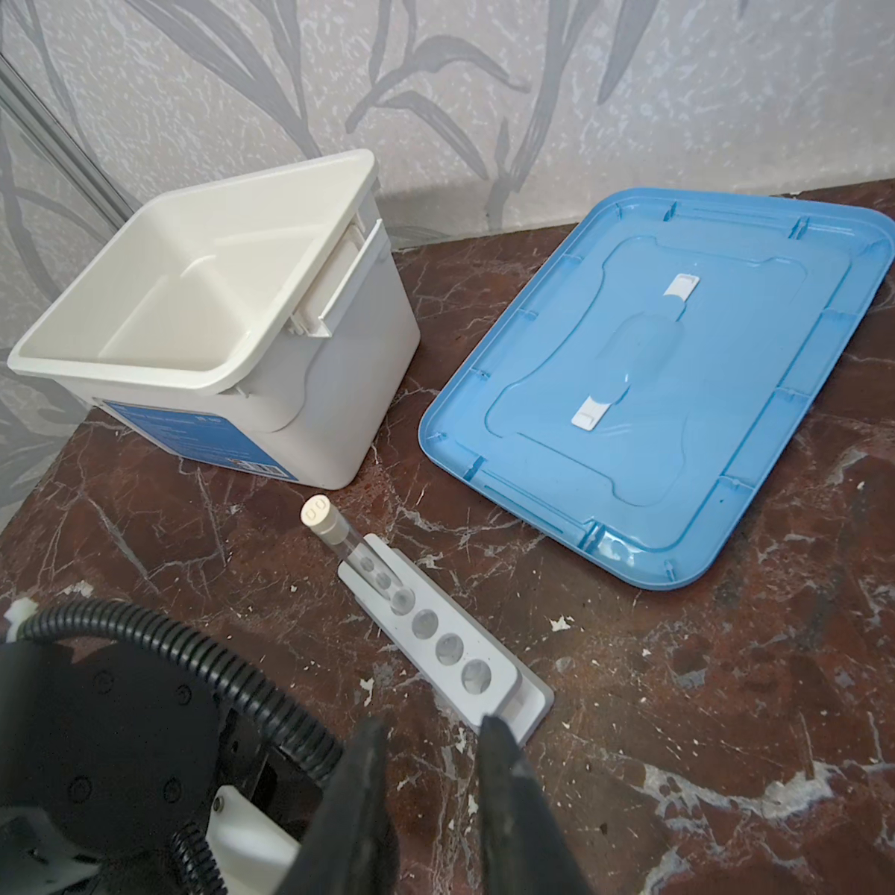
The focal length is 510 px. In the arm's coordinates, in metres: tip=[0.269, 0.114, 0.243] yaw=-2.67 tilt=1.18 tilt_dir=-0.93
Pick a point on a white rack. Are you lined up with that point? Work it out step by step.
White rack: at (440, 644)
Spot straight below the gripper: (590, 830)
Error right in the picture ≈ -0.063 m
Error up in the picture ≈ 0.084 m
Picture right, in the arm's axes = (cos(yaw), sin(yaw)) = (cos(-2.67), sin(-2.67)) = (-0.891, -0.454)
Picture up, in the arm's axes = (-sin(yaw), cos(yaw)) = (0.454, -0.891)
Move = error right * picture right + error up * picture up = -0.063 * (-0.891, -0.454) + 0.084 * (0.454, -0.891) = (0.094, -0.046) m
Target = tip + move = (0.269, 0.114) + (0.094, -0.046) = (0.363, 0.068) m
Length of the move = sqrt(0.094^2 + (-0.046)^2) = 0.105 m
Lined up (within 0.02 m)? 0.105 >= 0.02, so no
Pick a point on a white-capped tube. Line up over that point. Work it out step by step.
White-capped tube: at (339, 534)
Spot straight below the gripper: (590, 830)
Error right in the picture ≈ -0.077 m
Error up in the picture ≈ 0.104 m
Picture right, in the arm's axes = (cos(yaw), sin(yaw)) = (cos(-2.67), sin(-2.67)) = (-0.891, -0.454)
Picture up, in the arm's axes = (-sin(yaw), cos(yaw)) = (0.454, -0.891)
Move = error right * picture right + error up * picture up = -0.077 * (-0.891, -0.454) + 0.104 * (0.454, -0.891) = (0.116, -0.058) m
Target = tip + move = (0.269, 0.114) + (0.116, -0.058) = (0.385, 0.056) m
Length of the move = sqrt(0.116^2 + (-0.058)^2) = 0.130 m
Lined up before the move (within 0.02 m)? 0.130 >= 0.02, so no
